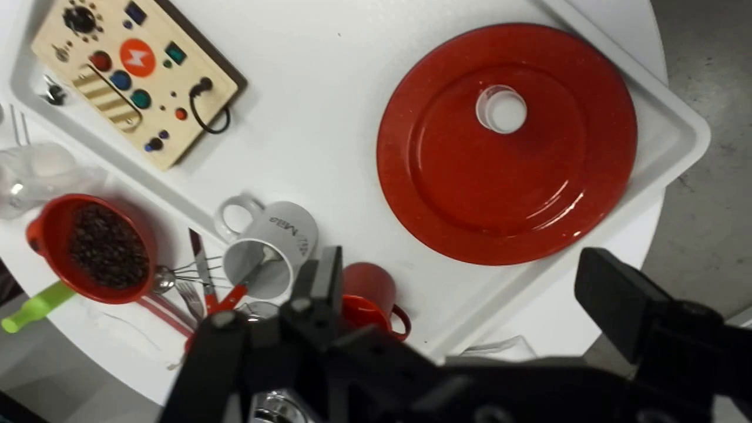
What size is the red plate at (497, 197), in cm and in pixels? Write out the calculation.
Actual size ≈ 25.7 cm
Edge pixels: (378, 144), (635, 144)
Size in the image = 635 - 378 = 257 px
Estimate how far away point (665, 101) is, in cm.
39.8
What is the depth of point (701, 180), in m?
1.25
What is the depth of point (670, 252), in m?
1.35
